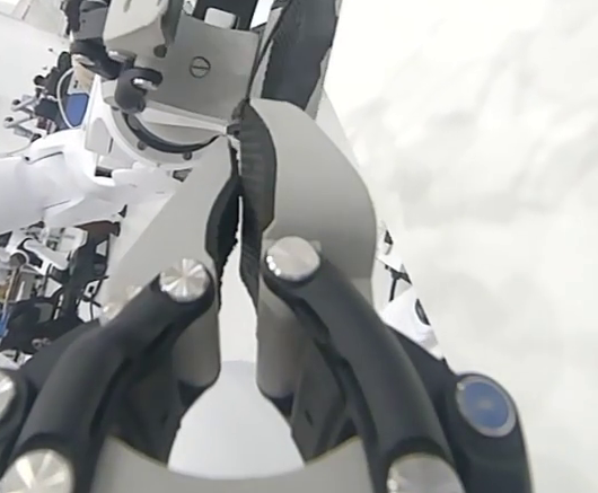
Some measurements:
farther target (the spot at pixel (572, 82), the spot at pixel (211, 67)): The spot at pixel (572, 82)
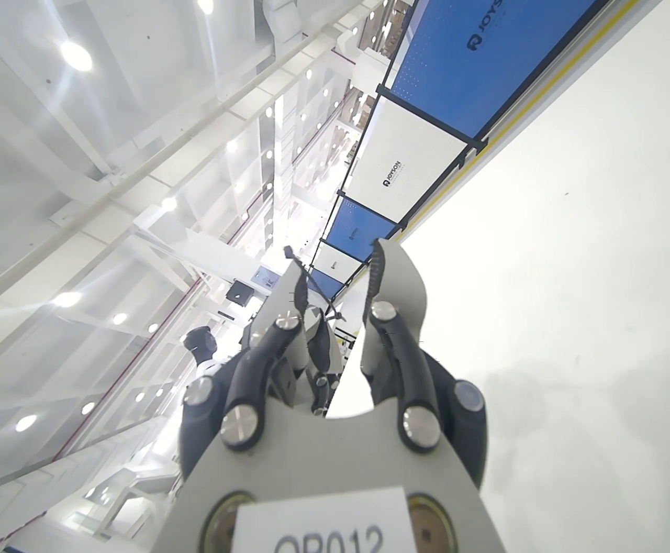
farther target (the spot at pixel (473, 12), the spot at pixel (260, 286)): The spot at pixel (260, 286)
